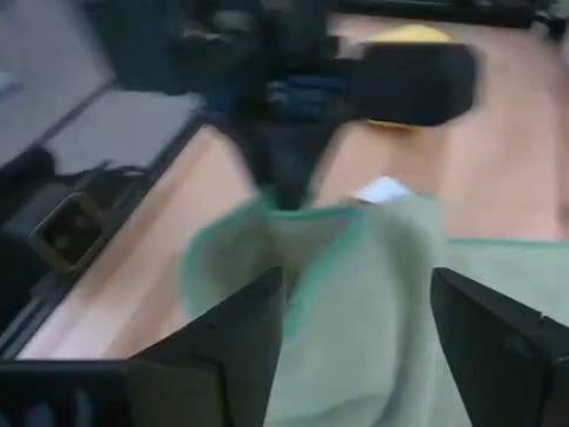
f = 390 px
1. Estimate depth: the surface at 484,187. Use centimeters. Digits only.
29.0
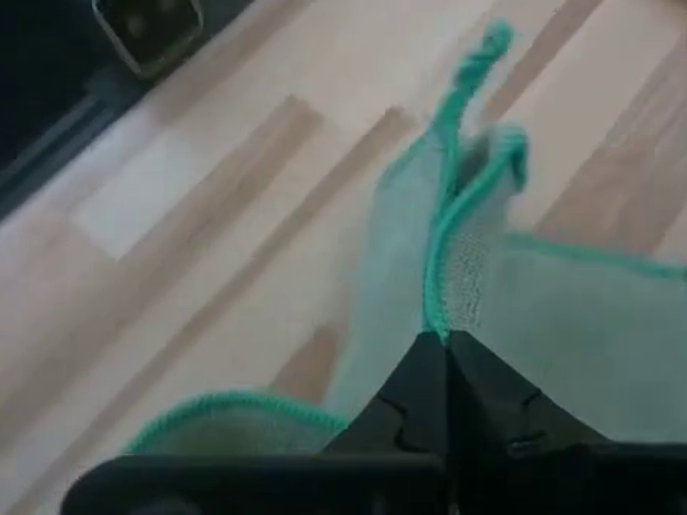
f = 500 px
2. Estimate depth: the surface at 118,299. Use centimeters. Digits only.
21.6
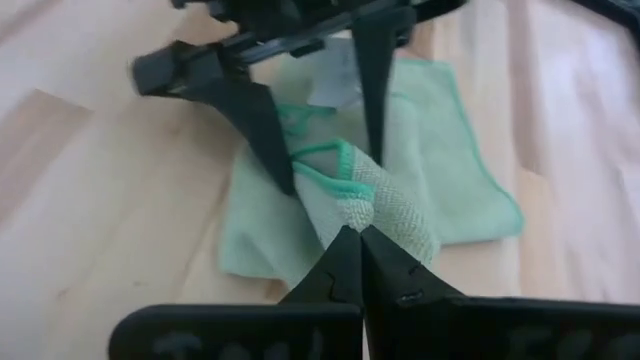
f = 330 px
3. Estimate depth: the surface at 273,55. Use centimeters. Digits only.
18.3
